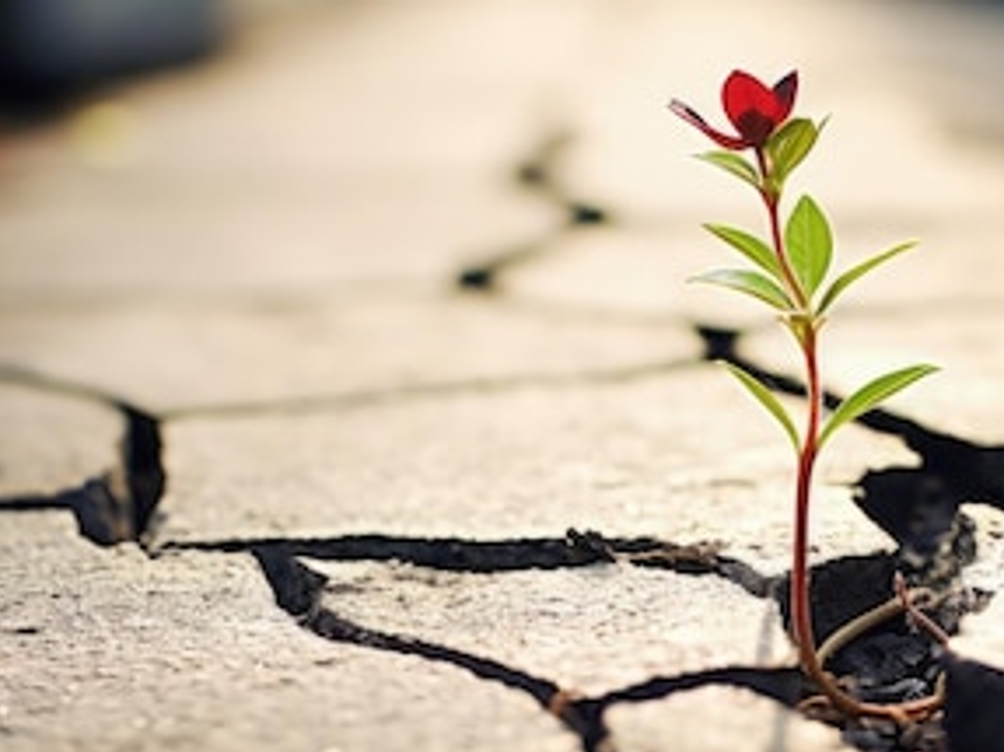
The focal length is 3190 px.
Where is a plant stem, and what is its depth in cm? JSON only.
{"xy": [806, 484], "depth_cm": 56.5}
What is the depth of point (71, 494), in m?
0.695
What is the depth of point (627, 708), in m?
0.552
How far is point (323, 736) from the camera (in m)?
0.542
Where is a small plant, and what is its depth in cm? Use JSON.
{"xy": [799, 313], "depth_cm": 56.5}
